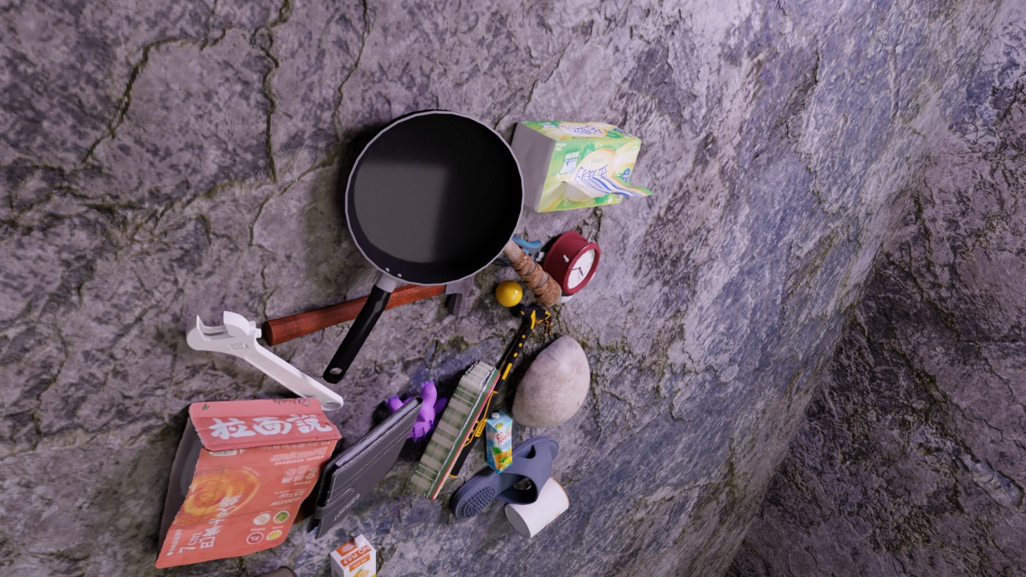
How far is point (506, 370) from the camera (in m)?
1.192
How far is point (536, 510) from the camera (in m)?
1.438
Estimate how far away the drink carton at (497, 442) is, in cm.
129.2
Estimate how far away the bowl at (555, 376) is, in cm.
128.8
